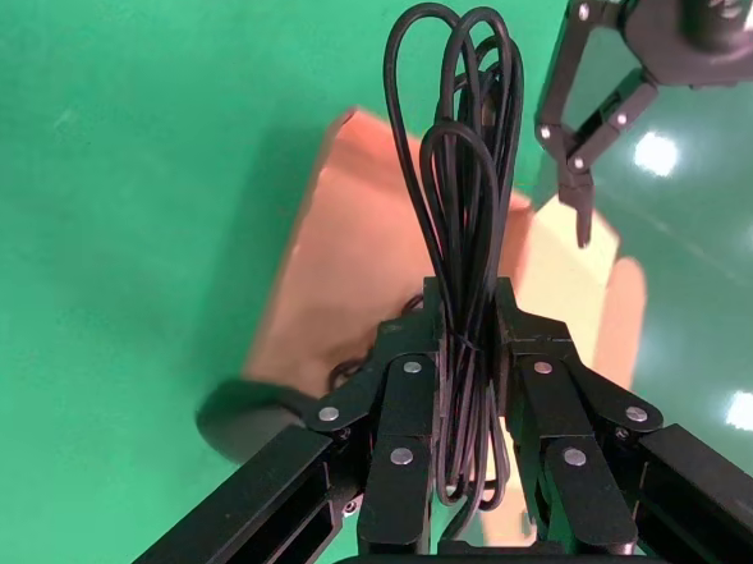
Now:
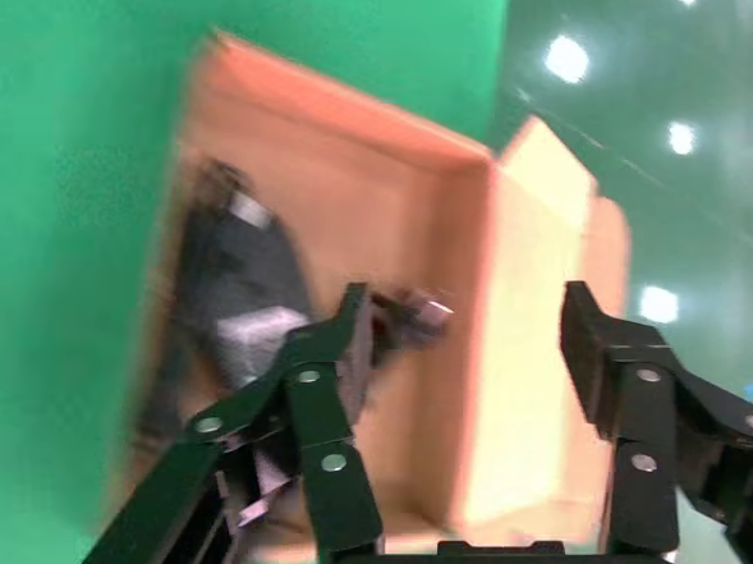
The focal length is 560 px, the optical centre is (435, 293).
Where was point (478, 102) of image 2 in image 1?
[550, 170]
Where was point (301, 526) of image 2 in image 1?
hidden
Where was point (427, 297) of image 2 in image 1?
hidden
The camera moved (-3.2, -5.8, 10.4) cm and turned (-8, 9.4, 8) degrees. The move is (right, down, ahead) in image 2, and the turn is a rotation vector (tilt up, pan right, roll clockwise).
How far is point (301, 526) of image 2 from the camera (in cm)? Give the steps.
Match in image 1: hidden, so can't triangulate
Estimated depth ≈ 31.8 cm
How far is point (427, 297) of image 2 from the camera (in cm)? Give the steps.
Match in image 1: hidden, so can't triangulate
Estimated depth ≈ 37.4 cm
